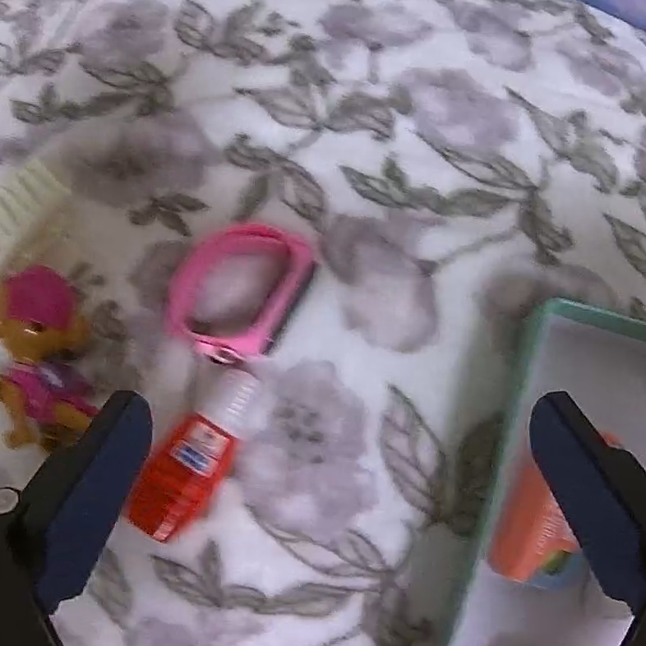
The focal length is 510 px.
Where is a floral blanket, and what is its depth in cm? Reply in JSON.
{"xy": [483, 147], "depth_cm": 25.0}
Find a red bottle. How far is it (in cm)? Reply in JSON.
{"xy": [177, 482], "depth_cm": 16.6}
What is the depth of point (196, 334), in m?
0.194
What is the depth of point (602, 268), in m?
0.230
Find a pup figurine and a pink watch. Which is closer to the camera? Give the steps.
Pup figurine: pixel (35, 318), depth ~ 17.1 cm
Pink watch: pixel (255, 340), depth ~ 19.2 cm
Compare the depths: 17.1 < 19.2
Answer: pup figurine
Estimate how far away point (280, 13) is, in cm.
28.4
